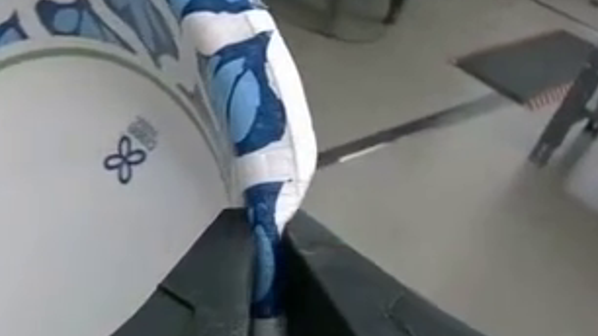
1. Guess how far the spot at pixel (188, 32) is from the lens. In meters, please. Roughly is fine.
0.12m
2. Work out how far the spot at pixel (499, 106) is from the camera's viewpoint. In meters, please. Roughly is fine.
2.98m
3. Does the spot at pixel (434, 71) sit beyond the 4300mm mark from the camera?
no
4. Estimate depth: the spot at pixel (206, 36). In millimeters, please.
113mm
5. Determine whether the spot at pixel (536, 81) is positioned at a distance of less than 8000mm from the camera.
yes
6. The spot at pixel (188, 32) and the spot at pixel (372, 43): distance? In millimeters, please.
3103mm
